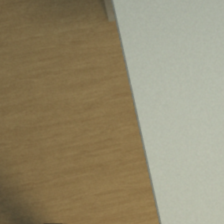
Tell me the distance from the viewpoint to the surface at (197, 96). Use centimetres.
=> approx. 34.5 cm
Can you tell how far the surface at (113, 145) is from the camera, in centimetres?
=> approx. 118.3 cm
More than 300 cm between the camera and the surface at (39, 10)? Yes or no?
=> no
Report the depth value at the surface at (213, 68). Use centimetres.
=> approx. 35.0 cm
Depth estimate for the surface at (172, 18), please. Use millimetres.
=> approx. 366 mm
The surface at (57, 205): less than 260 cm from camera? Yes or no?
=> yes
